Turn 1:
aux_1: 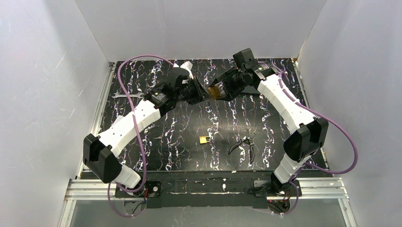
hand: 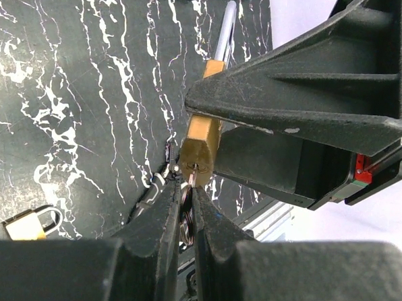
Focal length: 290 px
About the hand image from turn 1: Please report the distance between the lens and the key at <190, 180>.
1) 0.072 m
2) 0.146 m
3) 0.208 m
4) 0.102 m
2
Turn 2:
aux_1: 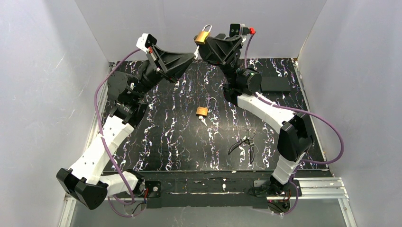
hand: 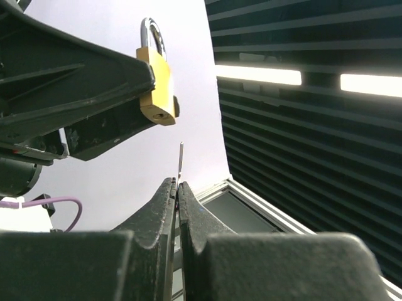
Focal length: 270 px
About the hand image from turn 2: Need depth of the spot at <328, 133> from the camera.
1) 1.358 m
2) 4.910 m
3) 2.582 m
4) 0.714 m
3
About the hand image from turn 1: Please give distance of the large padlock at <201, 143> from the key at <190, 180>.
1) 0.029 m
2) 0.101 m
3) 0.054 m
1
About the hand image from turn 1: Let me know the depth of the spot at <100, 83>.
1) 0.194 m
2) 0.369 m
2
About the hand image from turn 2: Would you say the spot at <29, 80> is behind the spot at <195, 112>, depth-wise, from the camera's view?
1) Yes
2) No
2
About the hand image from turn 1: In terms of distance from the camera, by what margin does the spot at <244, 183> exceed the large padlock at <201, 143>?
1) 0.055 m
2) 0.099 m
1
